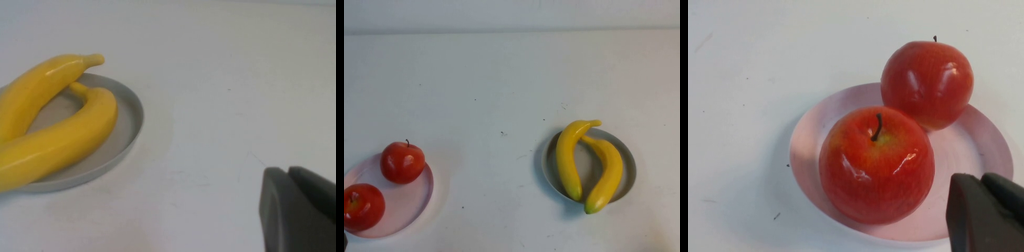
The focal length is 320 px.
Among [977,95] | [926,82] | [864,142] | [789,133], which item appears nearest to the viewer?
[864,142]

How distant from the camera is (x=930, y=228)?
0.23 metres

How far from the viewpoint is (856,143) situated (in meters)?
0.19

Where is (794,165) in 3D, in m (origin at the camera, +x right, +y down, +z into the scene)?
(-0.048, 0.029, 0.258)

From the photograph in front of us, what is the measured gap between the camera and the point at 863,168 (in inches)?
7.40

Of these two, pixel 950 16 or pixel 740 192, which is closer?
pixel 740 192

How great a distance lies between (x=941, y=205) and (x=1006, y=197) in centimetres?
16.0

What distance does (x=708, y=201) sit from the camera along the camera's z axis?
0.829 ft

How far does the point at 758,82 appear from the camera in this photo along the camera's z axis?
1.236 feet

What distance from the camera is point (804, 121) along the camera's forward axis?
29.3 cm

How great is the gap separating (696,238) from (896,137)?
16.1 cm

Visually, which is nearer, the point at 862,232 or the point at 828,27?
the point at 862,232

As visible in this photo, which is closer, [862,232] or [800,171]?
[862,232]

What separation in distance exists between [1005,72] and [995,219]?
35.0 centimetres

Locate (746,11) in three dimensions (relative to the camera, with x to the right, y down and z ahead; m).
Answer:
(-0.176, -0.194, 0.523)

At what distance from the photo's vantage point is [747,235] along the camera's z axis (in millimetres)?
230

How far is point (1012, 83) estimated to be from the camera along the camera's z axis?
0.37 metres

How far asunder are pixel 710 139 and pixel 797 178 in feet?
0.37

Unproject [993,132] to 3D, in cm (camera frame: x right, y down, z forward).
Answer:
(12.4, 0.2, 28.4)

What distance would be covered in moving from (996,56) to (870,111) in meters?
0.28

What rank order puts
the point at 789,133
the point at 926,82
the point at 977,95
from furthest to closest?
the point at 977,95 > the point at 789,133 > the point at 926,82

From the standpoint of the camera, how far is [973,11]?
0.52 metres

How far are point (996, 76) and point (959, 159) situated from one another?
154 mm
